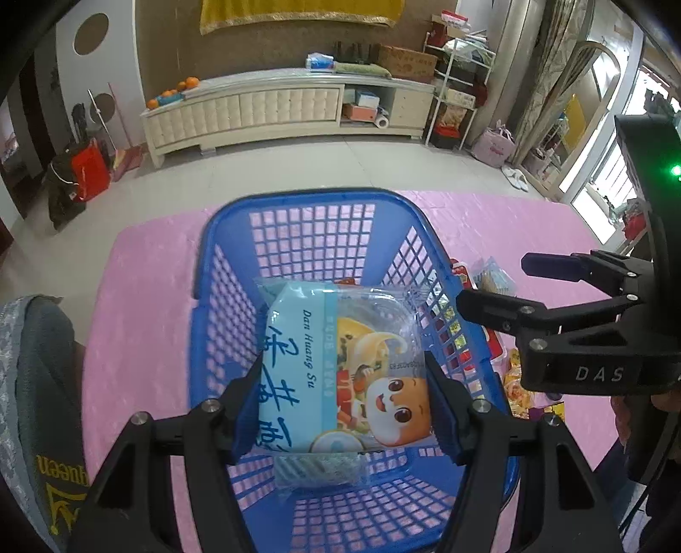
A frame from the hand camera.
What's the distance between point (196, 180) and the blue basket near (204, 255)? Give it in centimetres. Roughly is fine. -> About 121 centimetres.
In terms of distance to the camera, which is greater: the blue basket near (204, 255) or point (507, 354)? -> Point (507, 354) sits farther back.
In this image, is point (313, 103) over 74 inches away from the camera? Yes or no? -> no
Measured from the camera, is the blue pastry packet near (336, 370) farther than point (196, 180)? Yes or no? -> no
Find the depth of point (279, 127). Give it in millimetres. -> 1206 millimetres or so.
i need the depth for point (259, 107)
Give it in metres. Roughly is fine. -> Estimated at 1.07 metres.
